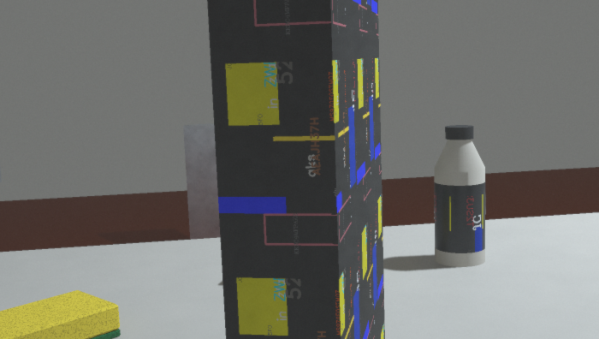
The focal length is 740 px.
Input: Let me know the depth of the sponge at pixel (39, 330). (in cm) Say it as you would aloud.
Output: Fifty-seven centimetres
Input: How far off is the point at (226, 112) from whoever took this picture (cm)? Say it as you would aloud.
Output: Thirty-one centimetres
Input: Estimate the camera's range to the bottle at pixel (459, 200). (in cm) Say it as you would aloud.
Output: Seventy-seven centimetres
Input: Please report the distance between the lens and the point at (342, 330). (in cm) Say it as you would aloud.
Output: Thirty-two centimetres
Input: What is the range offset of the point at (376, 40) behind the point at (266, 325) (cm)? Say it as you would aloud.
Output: Fifteen centimetres
